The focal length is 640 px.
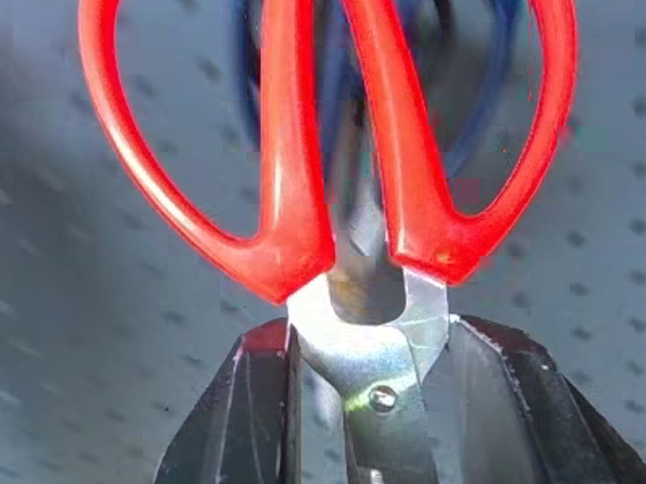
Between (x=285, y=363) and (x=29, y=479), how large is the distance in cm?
31.2

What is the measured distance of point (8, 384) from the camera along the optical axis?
0.978 feet

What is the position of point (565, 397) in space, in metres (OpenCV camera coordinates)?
(0.030, 0.019, 0.078)

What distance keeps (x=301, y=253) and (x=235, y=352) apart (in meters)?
0.018

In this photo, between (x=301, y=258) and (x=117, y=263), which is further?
(x=117, y=263)

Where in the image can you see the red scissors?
(324, 106)

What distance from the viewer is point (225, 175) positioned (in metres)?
0.236

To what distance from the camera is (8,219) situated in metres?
0.251

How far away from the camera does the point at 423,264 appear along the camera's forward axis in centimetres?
9.9

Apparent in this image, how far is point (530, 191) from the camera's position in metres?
0.105

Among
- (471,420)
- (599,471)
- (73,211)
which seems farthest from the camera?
(73,211)

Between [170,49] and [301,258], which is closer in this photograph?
[301,258]

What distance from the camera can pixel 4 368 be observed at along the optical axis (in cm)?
29.3

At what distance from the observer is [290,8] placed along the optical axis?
0.336 feet

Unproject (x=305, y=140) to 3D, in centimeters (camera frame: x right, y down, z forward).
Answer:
(-0.3, -1.5, 9.9)

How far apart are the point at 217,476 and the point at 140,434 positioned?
27.1 cm

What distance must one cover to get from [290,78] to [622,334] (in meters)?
0.224

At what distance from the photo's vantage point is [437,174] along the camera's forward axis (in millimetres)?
101
